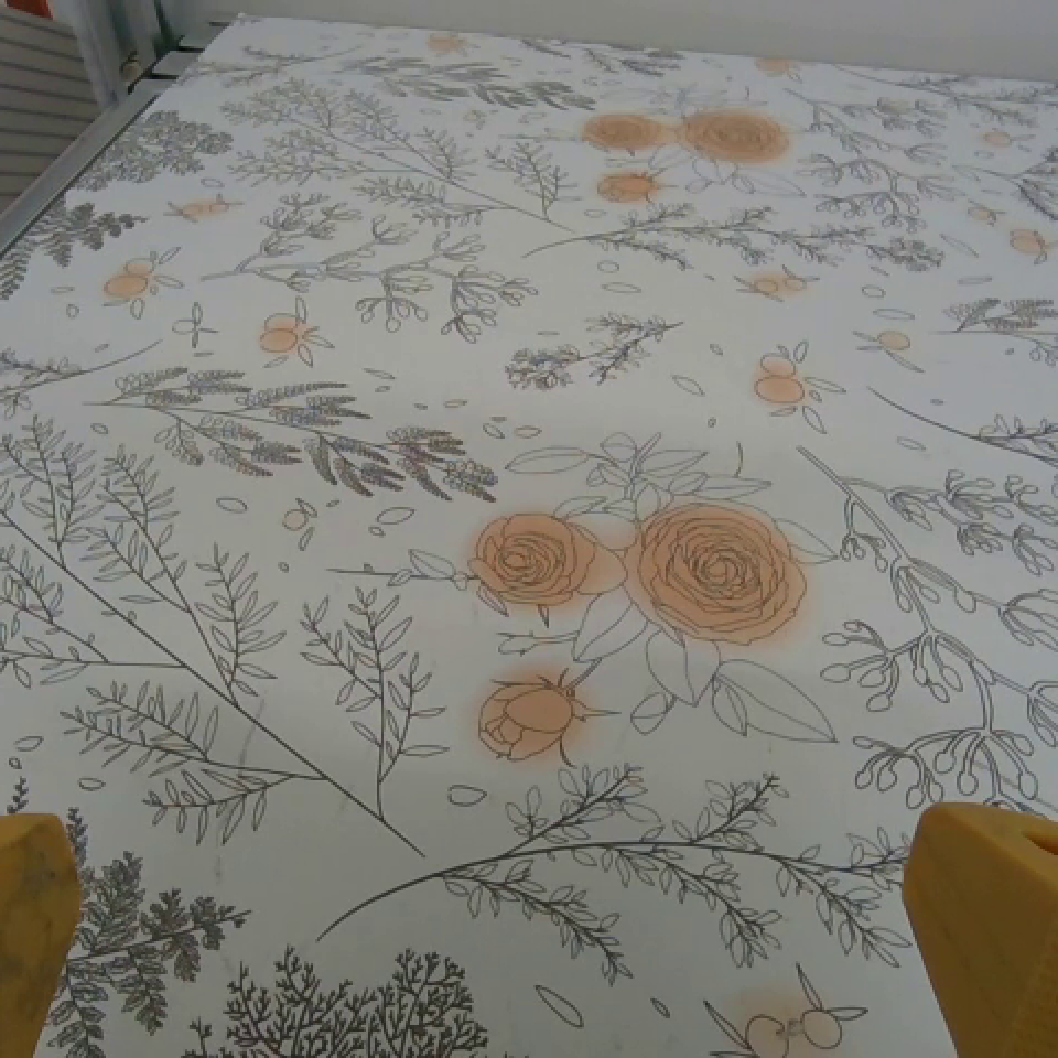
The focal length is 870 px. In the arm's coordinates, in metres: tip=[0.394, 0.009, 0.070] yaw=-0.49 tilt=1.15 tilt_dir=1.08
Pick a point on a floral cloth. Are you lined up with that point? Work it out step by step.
Floral cloth: pixel (503, 494)
Going straight down, the gripper lands at: (487, 995)
Gap right in the image ≈ 0.005 m
Gap up in the image ≈ 0.109 m
Image right, in the arm's axes = (cos(yaw), sin(yaw)) = (cos(-0.49), sin(-0.49)) = (0.882, -0.471)
Image up, in the arm's axes = (-sin(yaw), cos(yaw)) = (0.471, 0.882)
Move = gap right · image right + gap up · image up = 0.005 · (0.882, -0.471) + 0.109 · (0.471, 0.882) = (0.056, 0.094) m
Target = tip + move = (0.394, 0.009) + (0.056, 0.094) = (0.450, 0.103) m
Length of the move = √(0.056² + 0.094²) = 0.109 m
Lined up (within 0.02 m)? 0.109 ≥ 0.02, so no
